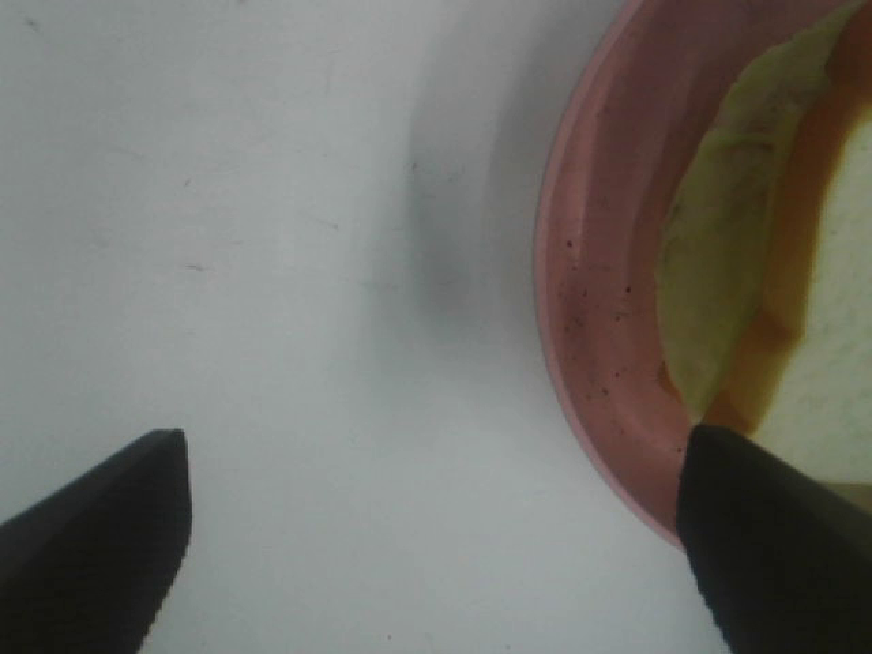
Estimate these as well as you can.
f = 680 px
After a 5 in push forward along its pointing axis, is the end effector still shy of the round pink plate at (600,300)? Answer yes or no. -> no
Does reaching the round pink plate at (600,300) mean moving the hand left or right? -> right
